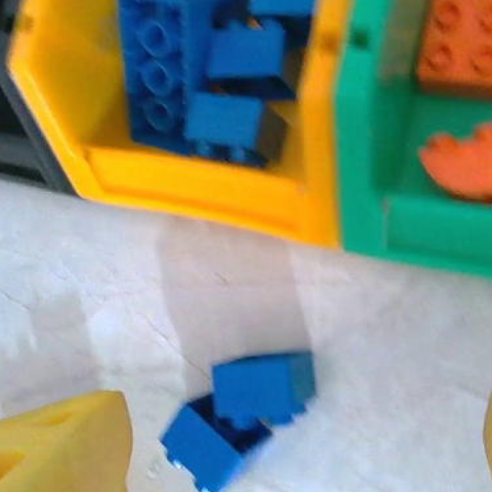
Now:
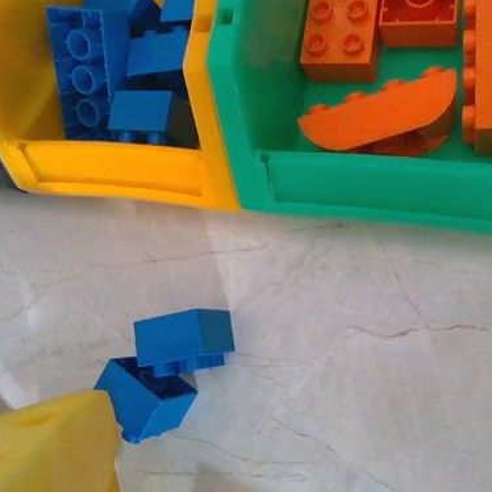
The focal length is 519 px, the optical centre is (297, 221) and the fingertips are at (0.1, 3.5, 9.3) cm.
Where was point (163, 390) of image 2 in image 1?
[239, 438]
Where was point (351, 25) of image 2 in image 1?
[486, 36]
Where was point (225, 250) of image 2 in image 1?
[309, 281]
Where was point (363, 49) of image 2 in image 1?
out of view
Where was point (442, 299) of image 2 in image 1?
out of view
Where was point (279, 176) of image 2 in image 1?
[397, 224]
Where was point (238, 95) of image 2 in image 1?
[368, 136]
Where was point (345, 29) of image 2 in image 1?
[477, 40]
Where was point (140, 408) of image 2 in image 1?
[216, 461]
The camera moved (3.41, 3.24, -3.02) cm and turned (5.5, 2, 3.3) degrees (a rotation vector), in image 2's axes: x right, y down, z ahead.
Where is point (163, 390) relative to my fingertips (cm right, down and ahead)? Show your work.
Same point in image 1: (239, 438)
Lens distortion: small
Corrected for the turn = (239, 438) rotated by (-5.5, -2, -3.3) degrees = (232, 504)
Shift in y = 504 − 390 = 114 px
Pixels from centre = 504 − 221 = 283 px
Depth = (focal length × move down − pixels from centre × move ahead) ÷ shift = (519 × 3.24 − 283 × (-3.02)) ÷ 114 = (1681.56 − (-854.66)) ÷ 114 = 2536.22 ÷ 114 = 22.2 cm
Right of the camera = (x − centre x) × depth ÷ focal length = (163 − 297) × 22.2 ÷ 519 = -5.7 cm
Down from the camera = (y − centre y) × depth ÷ focal length = (390 − 221) × 22.2 ÷ 519 = 7.2 cm
Offset = (right, down, depth) − fingertips = (-5.7, 7.2, 22.2) − (0.1, 3.5, 9.3) = (-5.8, 3.7, 12.9) cm
Would the fingertips close on that exact spot? no
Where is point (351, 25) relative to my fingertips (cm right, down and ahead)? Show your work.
Same point in image 1: (486, 36)
Lens distortion: small
Corrected for the turn = (486, 36) rotated by (-5.5, -2, -3.3) degrees = (451, 83)
Shift in x = 451 − 351 = 100 px
Pixels from centre = 451 − 297 = 154 px
Depth = (focal length × move right − pixels from centre × move ahead) ÷ shift = (519 × 3.41 − 154 × (-3.02)) ÷ 100 = (1769.79 − (-465.08)) ÷ 100 = 2234.87 ÷ 100 = 22.3 cm
Right of the camera = (x − centre x) × depth ÷ focal length = (351 − 297) × 22.3 ÷ 519 = 2.3 cm
Down from the camera = (y − centre y) × depth ÷ focal length = (25 − 221) × 22.3 ÷ 519 = -8.4 cm
Offset = (right, down, depth) − fingertips = (2.3, -8.4, 22.3) − (0.1, 3.5, 9.3) = (2.2, -11.9, 13.0) cm
Would the fingertips close on that exact spot? no
